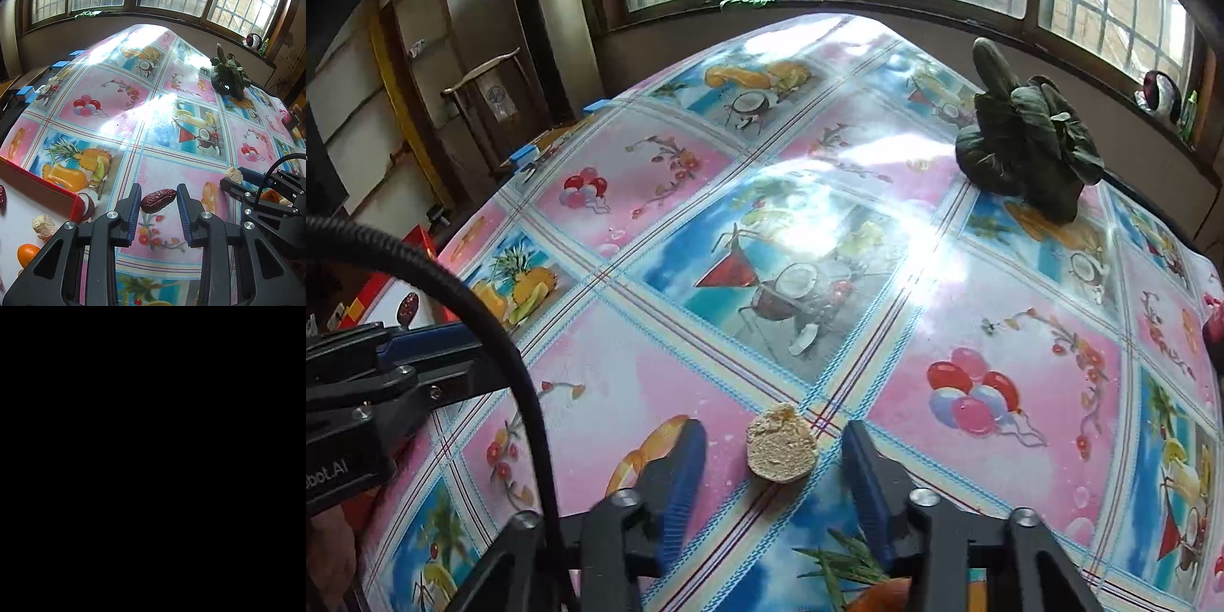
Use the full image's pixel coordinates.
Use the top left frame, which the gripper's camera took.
Operator: Tell me the distance between the camera and the red-rimmed white tray at column 42, row 181. In meters, please. No need to be exact.
Robot: 0.12 m.
Operator: What's the difference between how far the dark leafy vegetable at column 229, row 74 is and how far the point at column 125, row 102 is from the camera? In meters, please. No need to be exact.
Robot: 0.07 m.
Operator: Roughly how far is the dark leafy vegetable at column 229, row 74 from the wrinkled red date at column 158, row 200 in the actual scene? In meters, please. No need to be exact.
Robot: 0.37 m.
Operator: How much distance lies between the red-rimmed white tray at column 42, row 181 and the point at column 155, row 52, point to point? In meters, please. No need to be exact.
Robot: 0.36 m.
Operator: Between the point at column 245, row 158 and the point at column 184, row 128, what's the distance? In meters, please. No need to be exact.
Robot: 0.12 m.
